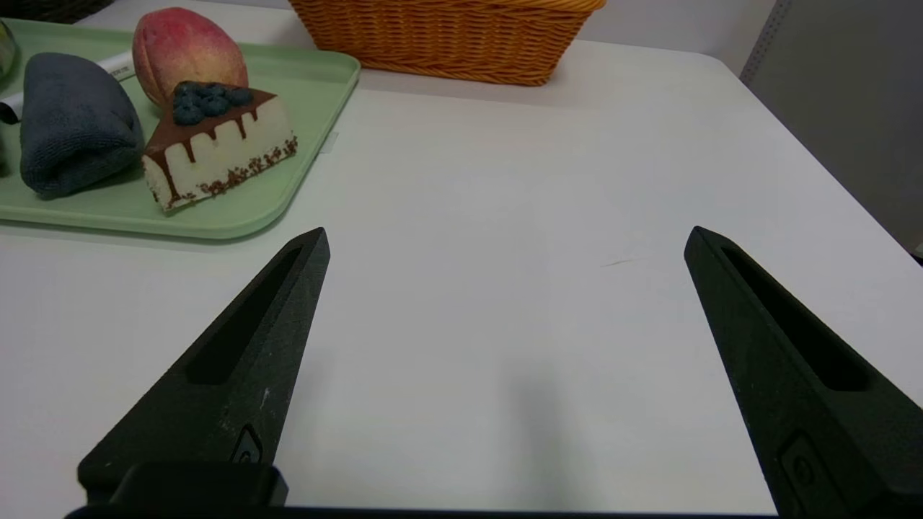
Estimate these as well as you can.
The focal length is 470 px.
true width of the cake slice (inches) = 3.5
deeper of the green tray and the cake slice = green tray
the dark grey cloth at (81, 138) depth (inches) = 9.8
